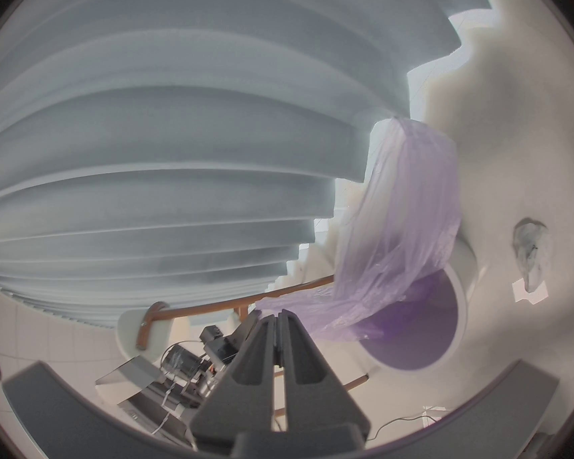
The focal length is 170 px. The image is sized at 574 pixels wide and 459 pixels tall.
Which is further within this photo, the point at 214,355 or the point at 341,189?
the point at 341,189

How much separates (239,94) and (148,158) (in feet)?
0.663

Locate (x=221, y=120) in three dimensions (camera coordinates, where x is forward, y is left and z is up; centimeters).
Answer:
(26.9, 11.6, 19.6)

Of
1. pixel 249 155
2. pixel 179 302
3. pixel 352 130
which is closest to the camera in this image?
pixel 249 155

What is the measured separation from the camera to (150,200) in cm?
33.4

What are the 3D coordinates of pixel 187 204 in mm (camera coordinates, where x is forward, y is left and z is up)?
(378, 239, 59)

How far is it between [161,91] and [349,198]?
0.573 metres

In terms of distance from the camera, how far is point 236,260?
2.318 feet

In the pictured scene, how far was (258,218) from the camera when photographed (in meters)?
0.470

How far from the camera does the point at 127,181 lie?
0.969ft

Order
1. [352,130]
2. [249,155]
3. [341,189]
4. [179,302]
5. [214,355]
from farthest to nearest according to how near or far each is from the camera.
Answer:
[179,302] → [341,189] → [352,130] → [249,155] → [214,355]

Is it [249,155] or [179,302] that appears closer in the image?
[249,155]

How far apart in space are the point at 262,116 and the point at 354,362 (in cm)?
82.7

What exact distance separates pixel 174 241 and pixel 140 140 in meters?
0.336

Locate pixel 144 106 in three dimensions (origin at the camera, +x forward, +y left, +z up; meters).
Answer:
(0.192, 0.232, 0.202)

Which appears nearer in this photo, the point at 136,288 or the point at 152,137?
the point at 152,137

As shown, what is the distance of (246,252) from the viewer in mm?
716

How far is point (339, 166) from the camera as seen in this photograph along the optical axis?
0.427 m

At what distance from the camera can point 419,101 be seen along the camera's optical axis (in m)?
0.286

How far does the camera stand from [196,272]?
66.7cm

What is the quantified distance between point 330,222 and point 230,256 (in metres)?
0.424

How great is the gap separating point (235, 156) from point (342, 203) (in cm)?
42.1

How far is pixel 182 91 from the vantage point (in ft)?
0.707
